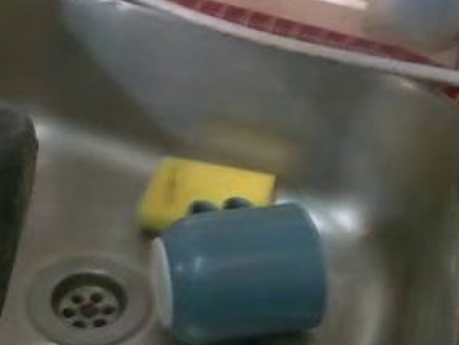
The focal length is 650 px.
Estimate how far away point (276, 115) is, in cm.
49.3
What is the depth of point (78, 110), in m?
0.560
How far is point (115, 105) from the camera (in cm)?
54.9
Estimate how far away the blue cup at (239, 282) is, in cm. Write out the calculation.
Physical size ~ 7.8 cm
Edge pixels: (229, 210), (247, 338)
Size in the image = sqrt((247 - 229)**2 + (338 - 210)**2) = 129 px
Distance = focal length * physical size / size in the image = 650 * 7.8 / 129 = 39.3 cm
